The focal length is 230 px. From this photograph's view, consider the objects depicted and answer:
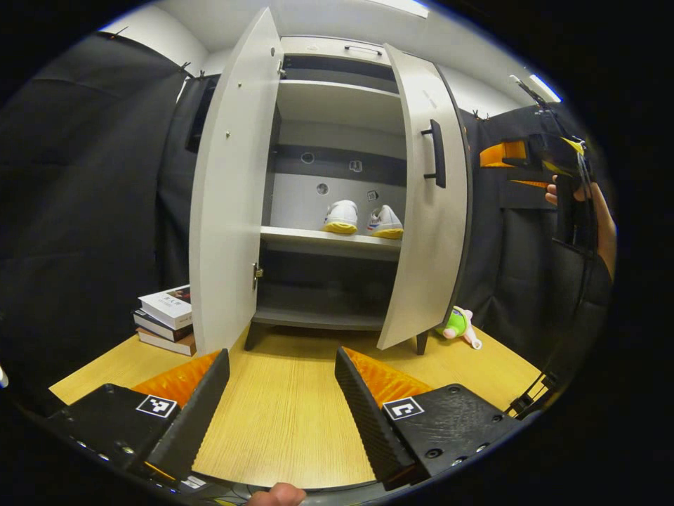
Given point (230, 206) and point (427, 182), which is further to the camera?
point (427, 182)

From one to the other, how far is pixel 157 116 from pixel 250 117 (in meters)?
0.822

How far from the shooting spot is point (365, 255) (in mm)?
744

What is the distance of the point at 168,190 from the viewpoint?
0.721 meters

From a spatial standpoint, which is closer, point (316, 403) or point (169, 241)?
point (316, 403)

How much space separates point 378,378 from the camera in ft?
0.353

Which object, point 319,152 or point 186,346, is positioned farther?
point 319,152

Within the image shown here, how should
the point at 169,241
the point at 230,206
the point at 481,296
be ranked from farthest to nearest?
the point at 481,296, the point at 169,241, the point at 230,206

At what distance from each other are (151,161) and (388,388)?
1090mm

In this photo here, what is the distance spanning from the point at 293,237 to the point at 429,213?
0.291 m

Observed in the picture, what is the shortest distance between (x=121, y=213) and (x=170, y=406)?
90.2 centimetres

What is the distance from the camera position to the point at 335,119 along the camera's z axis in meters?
0.621

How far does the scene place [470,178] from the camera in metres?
0.456

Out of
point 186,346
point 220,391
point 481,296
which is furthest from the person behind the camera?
point 481,296

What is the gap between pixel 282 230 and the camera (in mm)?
461

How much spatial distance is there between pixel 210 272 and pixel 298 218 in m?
0.515

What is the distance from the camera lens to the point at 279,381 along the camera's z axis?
40.6cm

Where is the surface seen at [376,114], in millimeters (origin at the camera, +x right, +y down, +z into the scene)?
(148, -475, 558)

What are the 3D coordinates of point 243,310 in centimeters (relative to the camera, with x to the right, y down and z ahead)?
(-17.7, 13.0, 39.6)

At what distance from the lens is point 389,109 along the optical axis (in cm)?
52.1

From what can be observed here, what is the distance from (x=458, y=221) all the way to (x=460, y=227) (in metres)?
0.021

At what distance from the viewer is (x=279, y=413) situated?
308 millimetres

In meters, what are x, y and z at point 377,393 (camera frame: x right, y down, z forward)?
(0.025, 0.079, 0.092)
